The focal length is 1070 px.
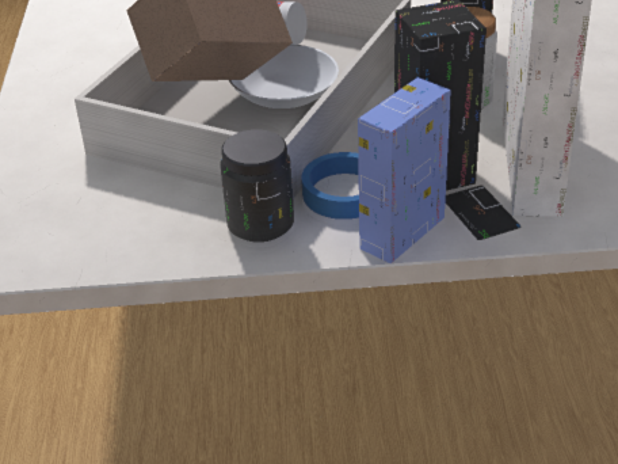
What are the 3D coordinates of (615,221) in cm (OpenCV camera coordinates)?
(33.2, -1.1, 113.4)

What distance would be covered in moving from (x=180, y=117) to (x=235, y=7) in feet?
0.537

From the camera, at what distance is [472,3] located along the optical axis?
1.300 metres

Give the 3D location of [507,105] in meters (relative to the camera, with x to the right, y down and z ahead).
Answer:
(0.231, -0.148, 1.236)

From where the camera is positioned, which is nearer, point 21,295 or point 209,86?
point 21,295

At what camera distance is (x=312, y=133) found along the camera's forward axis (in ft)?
3.924

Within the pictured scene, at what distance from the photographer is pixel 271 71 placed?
138.7cm

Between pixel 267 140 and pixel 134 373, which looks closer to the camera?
pixel 267 140

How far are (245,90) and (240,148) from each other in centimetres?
27.5

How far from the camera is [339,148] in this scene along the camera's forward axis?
1.264m

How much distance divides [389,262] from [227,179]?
18.5 cm

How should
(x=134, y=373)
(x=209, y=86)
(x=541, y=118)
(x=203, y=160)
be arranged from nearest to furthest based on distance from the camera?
1. (x=541, y=118)
2. (x=203, y=160)
3. (x=209, y=86)
4. (x=134, y=373)

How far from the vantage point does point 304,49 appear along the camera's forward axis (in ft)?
4.545

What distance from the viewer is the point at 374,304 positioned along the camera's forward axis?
90.82 inches

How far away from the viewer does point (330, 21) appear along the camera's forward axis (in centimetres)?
147.0

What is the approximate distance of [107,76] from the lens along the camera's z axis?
4.145 feet

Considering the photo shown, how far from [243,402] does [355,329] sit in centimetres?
29.8

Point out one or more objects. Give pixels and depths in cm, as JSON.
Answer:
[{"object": "jar", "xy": [256, 185], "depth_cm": 107.9}, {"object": "box", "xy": [403, 168], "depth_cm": 103.8}]
